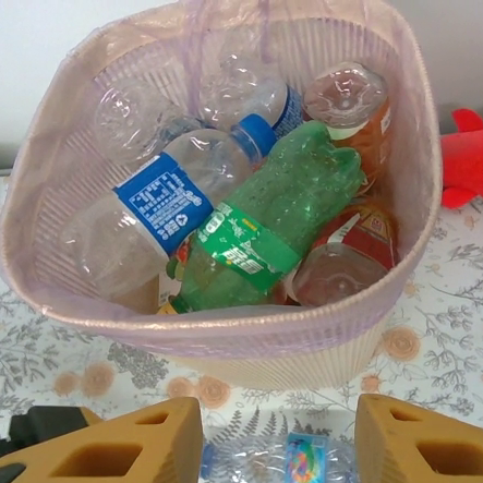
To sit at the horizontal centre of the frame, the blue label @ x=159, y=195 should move right.
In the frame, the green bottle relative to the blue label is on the right.
